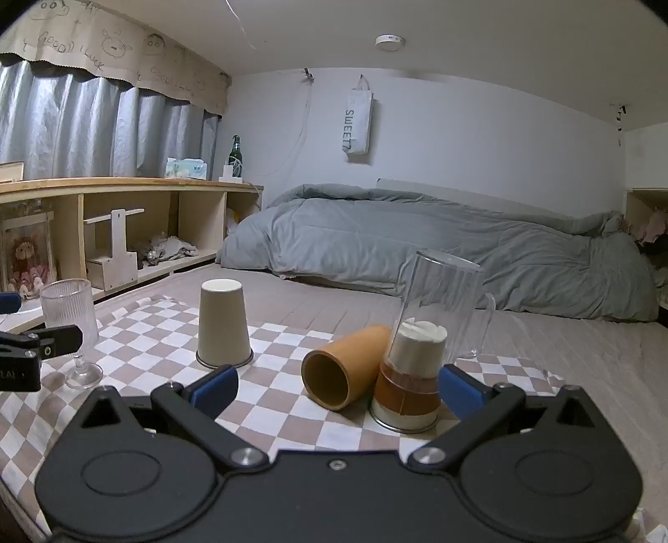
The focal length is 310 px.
Input: I need to know: is point (503, 209) nearer the camera than point (345, 250) is?
[A] Yes
[B] No
Output: [B] No
Input: how far is it point (583, 155) to point (287, 108)
[A] 0.535 m
[B] 1.538 m
[C] 0.315 m
[D] 0.907 m
Output: [B] 1.538 m
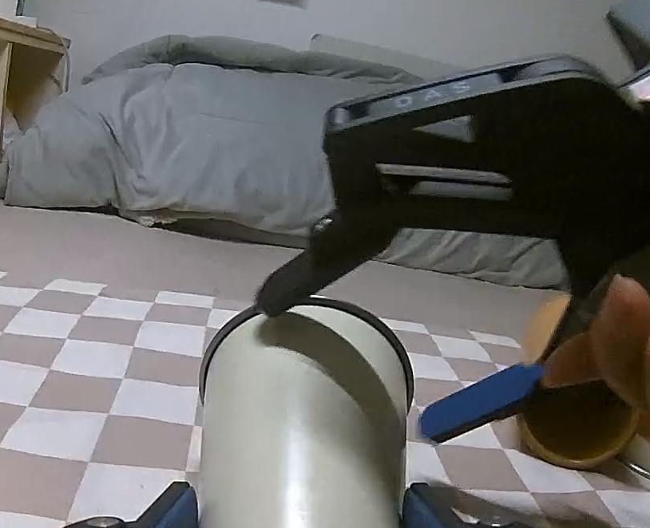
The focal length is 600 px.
Input: I need to know: is point (92, 37) nearer the camera than point (541, 458) is?
[A] Yes
[B] No
Output: [B] No
Input: how far is it point (92, 37) to point (102, 184)
[A] 2.114 m
[B] 1.079 m
[C] 0.551 m
Output: [C] 0.551 m
